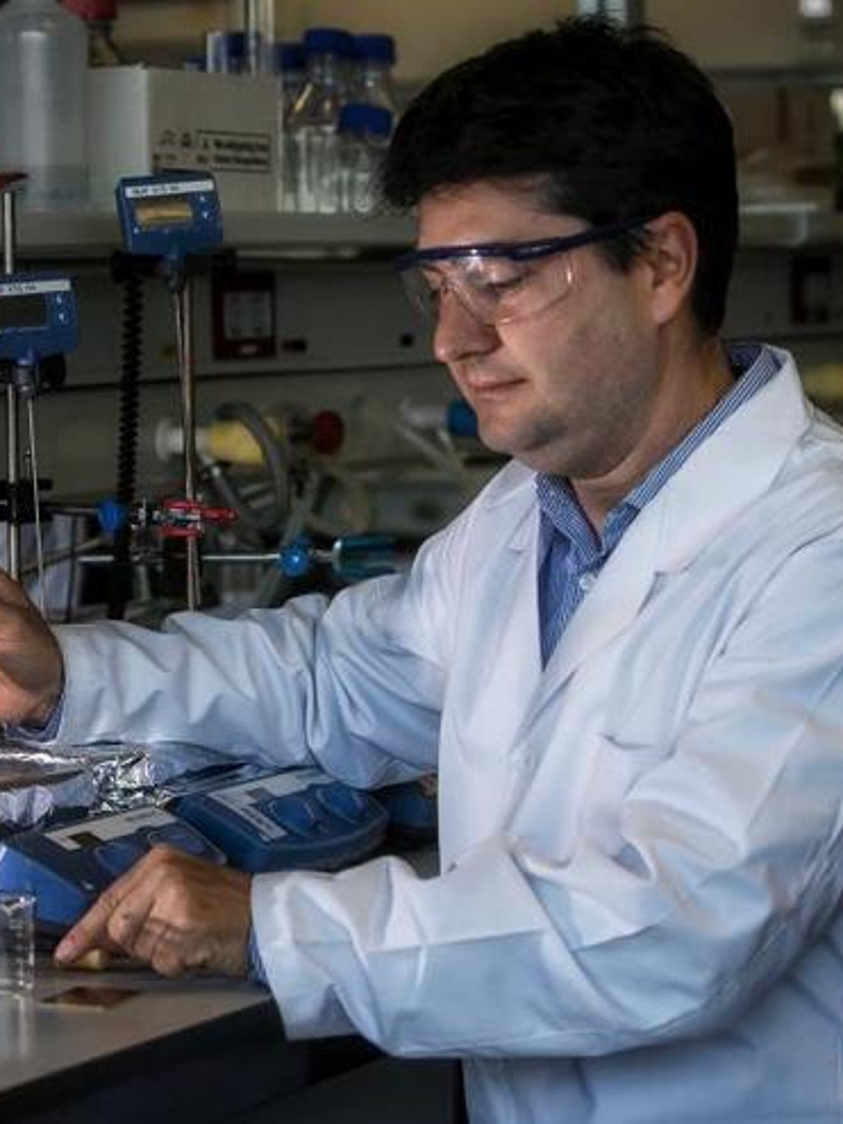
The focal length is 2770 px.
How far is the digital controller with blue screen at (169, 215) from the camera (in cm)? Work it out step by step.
Opposite edges: (116, 212), (222, 212)
Actual size ≈ 9.5 cm
Apparent size = 222 − 116 = 106 px
Distance from the camera = focal length × actual size ÷ apparent size = 2770 × 9.5 ÷ 106 = 248.3 cm
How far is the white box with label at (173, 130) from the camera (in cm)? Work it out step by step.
Opposite edges: (88, 136), (282, 136)
Actual size ≈ 19.3 cm
Apparent size = 282 − 88 = 194 px
Distance from the camera = focal length × actual size ÷ apparent size = 2770 × 19.3 ÷ 194 = 275.6 cm
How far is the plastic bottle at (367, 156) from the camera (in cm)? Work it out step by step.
Opposite edges: (369, 101), (352, 212)
Actual size ≈ 12.6 cm
Apparent size = √((369 − 352)² + (212 − 101)²) = 112 px
Distance from the camera = focal length × actual size ÷ apparent size = 2770 × 12.6 ÷ 112 = 311.6 cm
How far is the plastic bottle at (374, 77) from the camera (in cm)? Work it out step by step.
Opposite edges: (374, 32), (374, 105)
Actual size ≈ 8.5 cm
Apparent size = 105 − 32 = 73 px
Distance from the camera = focal length × actual size ÷ apparent size = 2770 × 8.5 ÷ 73 = 322.5 cm
